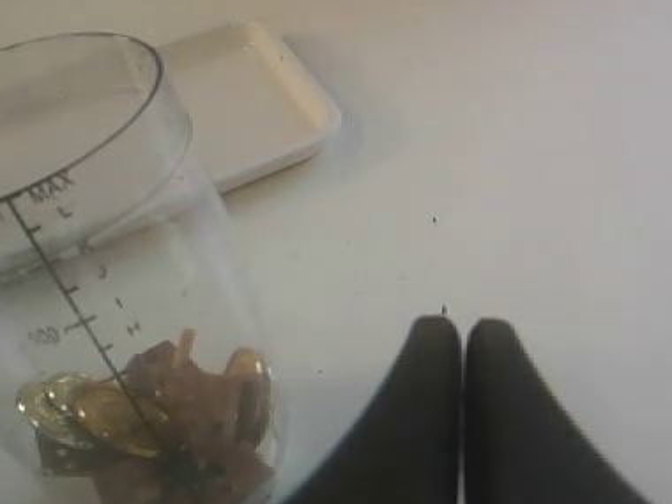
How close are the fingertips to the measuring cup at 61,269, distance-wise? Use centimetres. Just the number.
12.6
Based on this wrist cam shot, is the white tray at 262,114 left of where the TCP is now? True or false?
true
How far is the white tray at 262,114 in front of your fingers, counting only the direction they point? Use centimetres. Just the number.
39.1
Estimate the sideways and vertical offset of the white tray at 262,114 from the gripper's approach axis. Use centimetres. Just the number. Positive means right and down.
-10.7, 7.3
